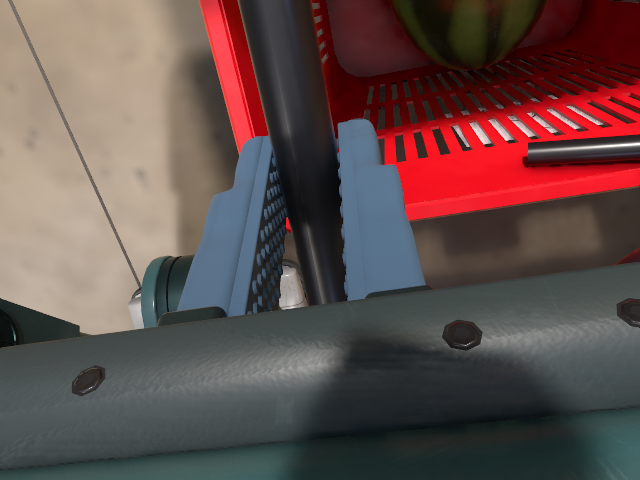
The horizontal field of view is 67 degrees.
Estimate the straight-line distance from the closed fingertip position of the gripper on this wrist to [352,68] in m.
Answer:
0.648

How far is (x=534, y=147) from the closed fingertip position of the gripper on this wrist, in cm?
26.9

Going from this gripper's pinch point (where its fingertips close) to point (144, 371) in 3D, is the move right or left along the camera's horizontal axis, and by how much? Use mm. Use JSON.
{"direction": "left", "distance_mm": 21}

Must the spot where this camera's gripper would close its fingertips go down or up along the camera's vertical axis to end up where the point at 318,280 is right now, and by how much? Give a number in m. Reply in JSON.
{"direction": "down", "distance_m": 0.038}

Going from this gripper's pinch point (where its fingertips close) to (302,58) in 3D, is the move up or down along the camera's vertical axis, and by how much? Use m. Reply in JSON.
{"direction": "up", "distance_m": 0.018}

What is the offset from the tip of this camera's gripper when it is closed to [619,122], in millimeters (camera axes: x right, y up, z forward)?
(260, 75, 262)

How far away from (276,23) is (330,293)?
0.075 m

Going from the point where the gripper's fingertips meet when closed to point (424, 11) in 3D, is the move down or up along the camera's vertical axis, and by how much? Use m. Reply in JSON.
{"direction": "up", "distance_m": 0.240}

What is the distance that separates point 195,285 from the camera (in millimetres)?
96

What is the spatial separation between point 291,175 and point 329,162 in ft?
0.036

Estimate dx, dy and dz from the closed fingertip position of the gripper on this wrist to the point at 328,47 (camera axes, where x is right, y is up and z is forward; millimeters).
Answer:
(15, 251, 538)

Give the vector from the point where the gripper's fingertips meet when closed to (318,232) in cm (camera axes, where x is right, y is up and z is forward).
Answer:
(0.2, -2.4, -1.5)

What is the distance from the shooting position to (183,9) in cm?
72.9

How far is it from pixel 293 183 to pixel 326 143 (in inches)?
0.55

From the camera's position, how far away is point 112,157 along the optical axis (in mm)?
834

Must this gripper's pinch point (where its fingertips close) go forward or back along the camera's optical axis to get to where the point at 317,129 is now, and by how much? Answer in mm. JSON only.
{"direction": "back", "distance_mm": 26}

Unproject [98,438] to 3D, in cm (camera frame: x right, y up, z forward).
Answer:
(-2.7, -2.4, 5.8)

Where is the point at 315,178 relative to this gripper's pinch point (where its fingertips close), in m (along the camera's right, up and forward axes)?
(0.001, -0.010, -0.021)

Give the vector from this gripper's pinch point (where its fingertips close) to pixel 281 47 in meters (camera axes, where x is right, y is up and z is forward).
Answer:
(-0.007, 0.020, -0.035)

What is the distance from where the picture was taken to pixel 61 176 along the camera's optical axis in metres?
0.853
